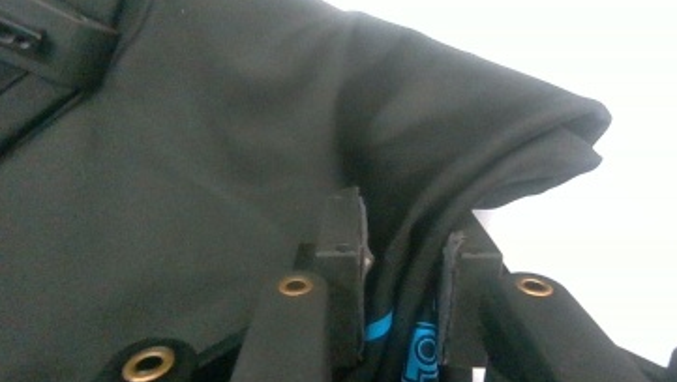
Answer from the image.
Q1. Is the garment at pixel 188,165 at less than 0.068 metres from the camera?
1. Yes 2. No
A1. 2. No

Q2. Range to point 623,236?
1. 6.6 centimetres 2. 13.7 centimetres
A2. 2. 13.7 centimetres

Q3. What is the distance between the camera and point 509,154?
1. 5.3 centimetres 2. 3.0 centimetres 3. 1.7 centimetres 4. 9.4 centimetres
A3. 4. 9.4 centimetres

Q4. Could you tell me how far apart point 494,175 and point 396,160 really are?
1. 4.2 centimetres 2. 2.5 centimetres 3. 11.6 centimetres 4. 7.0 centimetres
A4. 2. 2.5 centimetres

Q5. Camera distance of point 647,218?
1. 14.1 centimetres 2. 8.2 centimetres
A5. 1. 14.1 centimetres

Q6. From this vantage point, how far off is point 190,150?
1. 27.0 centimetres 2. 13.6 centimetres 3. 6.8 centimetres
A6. 2. 13.6 centimetres

